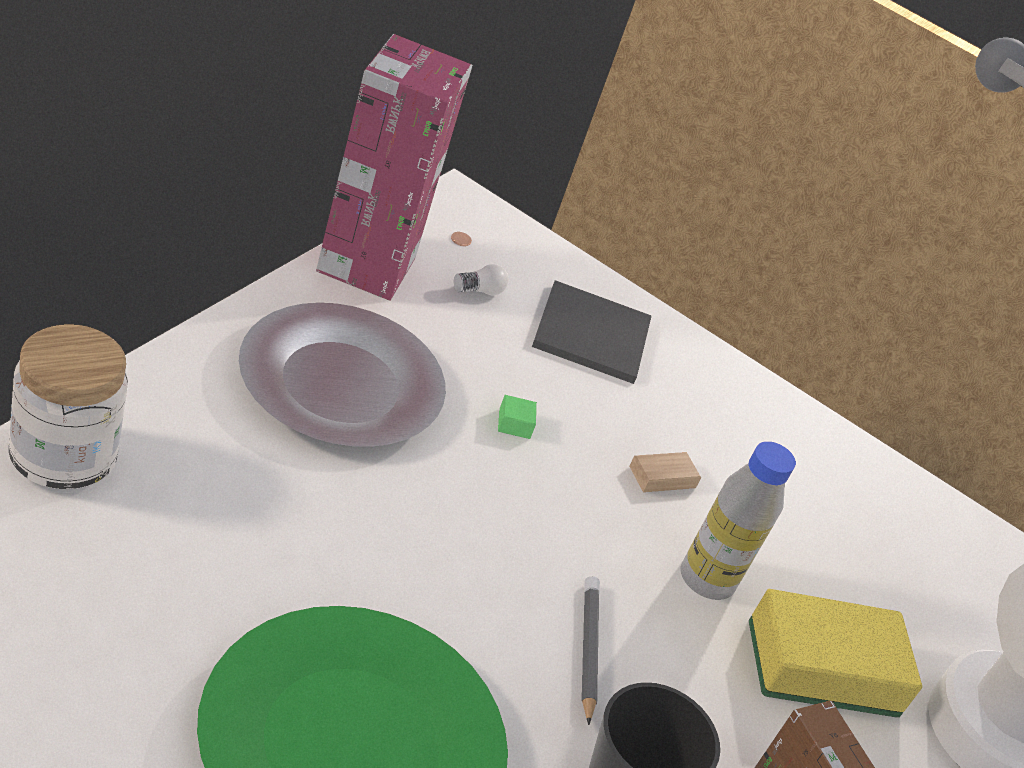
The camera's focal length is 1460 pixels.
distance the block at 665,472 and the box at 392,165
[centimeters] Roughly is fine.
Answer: 32 cm
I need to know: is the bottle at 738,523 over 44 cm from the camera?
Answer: Yes
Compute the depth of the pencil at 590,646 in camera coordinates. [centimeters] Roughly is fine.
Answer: 100 cm
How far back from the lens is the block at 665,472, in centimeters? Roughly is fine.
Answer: 115 cm
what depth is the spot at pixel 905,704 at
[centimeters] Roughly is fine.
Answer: 103 cm
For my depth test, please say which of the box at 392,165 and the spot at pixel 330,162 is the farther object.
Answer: The spot at pixel 330,162
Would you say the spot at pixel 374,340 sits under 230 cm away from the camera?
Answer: Yes
